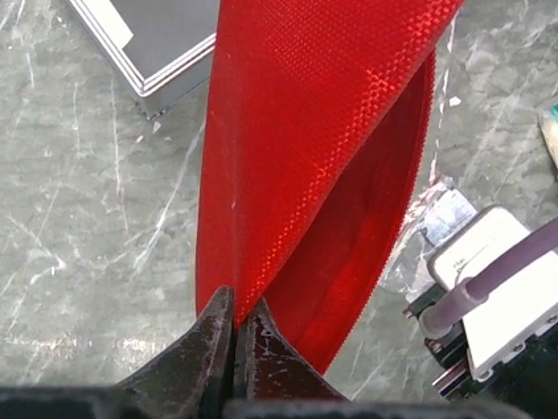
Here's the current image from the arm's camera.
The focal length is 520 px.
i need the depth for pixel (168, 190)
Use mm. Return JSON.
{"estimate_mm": 332}
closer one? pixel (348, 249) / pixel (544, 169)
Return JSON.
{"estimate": "pixel (348, 249)"}
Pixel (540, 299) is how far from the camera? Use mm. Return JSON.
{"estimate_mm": 200}
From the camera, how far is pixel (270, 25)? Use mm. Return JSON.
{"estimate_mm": 119}
